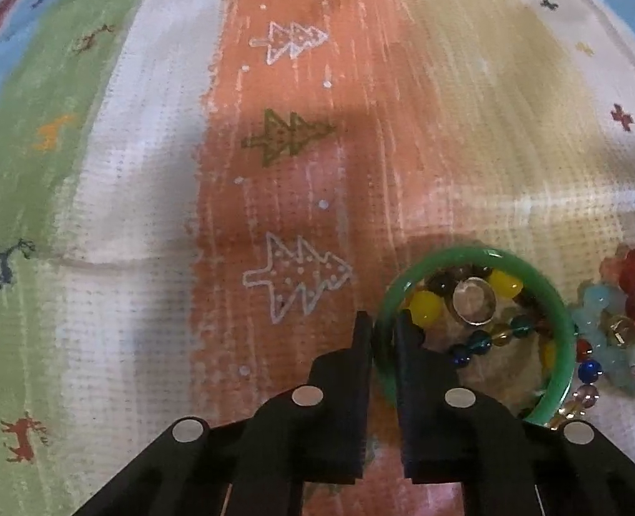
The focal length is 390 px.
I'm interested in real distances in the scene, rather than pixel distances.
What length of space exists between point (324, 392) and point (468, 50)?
0.637ft

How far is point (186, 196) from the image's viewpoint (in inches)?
6.16

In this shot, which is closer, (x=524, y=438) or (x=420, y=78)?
(x=524, y=438)

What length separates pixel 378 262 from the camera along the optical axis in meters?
0.146

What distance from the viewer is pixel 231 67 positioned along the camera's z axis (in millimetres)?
182

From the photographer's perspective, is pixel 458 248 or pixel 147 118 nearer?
pixel 458 248

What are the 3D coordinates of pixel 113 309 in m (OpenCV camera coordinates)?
(-0.084, 0.022, 0.140)

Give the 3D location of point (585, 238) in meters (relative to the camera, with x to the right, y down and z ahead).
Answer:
(0.119, -0.007, 0.141)

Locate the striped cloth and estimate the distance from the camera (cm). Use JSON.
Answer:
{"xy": [313, 81], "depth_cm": 17.7}

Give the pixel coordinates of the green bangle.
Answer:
[560,318]

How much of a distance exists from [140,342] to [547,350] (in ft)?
0.519

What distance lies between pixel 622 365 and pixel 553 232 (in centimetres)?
6.8

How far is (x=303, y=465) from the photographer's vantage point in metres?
0.069

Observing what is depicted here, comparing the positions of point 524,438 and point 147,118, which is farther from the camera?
point 147,118

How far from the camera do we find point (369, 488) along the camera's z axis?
4.64 inches

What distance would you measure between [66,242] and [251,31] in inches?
5.85

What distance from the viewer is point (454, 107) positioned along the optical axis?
0.549 feet

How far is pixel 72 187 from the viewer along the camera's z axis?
15.9 centimetres

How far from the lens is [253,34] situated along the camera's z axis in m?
0.189
